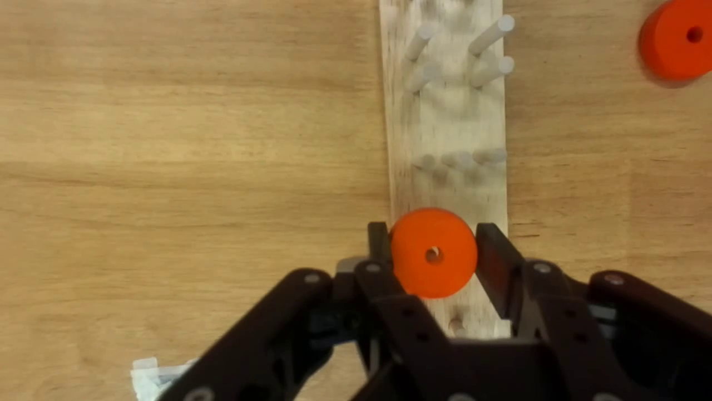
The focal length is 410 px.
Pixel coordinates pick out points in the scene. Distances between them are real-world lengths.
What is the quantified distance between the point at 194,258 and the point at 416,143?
0.12 m

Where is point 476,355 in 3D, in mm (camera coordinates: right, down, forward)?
(26, 34, 91)

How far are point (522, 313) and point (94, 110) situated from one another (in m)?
0.20

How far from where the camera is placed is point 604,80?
19.4cm

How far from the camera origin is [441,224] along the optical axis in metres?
0.16

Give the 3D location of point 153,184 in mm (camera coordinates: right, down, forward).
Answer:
(-99, -9, 199)

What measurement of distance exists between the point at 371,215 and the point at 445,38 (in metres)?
0.09

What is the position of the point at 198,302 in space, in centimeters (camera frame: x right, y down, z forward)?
(-8.1, 5.0, 20.6)

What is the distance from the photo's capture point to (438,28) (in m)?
0.18

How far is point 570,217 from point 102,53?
0.24m

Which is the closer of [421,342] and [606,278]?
[421,342]

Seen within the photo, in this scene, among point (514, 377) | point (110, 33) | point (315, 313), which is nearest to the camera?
point (514, 377)

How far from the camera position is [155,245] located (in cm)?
20.2

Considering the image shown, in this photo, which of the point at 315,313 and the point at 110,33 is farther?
the point at 110,33

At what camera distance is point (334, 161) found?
198mm

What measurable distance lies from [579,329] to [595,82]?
148 mm

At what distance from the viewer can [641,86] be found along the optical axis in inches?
7.66

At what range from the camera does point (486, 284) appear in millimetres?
154

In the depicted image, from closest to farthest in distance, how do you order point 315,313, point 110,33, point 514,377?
point 514,377
point 315,313
point 110,33

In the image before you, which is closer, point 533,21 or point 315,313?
point 315,313

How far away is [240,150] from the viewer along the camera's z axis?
0.645 feet

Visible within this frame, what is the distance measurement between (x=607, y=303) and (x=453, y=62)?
120mm

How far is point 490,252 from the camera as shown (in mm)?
148
